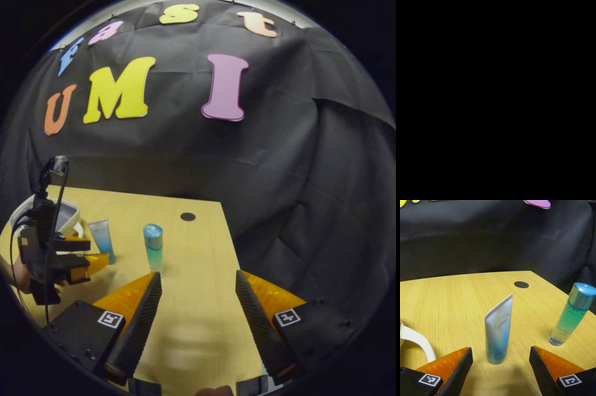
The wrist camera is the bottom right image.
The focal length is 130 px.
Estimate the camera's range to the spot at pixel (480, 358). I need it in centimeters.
That's 16.6 cm.
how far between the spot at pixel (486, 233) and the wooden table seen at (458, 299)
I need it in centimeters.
I'd say 27.2 cm.
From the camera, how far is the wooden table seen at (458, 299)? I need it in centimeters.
29.4 cm, roughly.
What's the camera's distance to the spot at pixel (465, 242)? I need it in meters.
0.368 m or so.
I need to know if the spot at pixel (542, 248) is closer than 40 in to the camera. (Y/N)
Y
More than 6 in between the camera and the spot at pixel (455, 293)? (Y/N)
Y
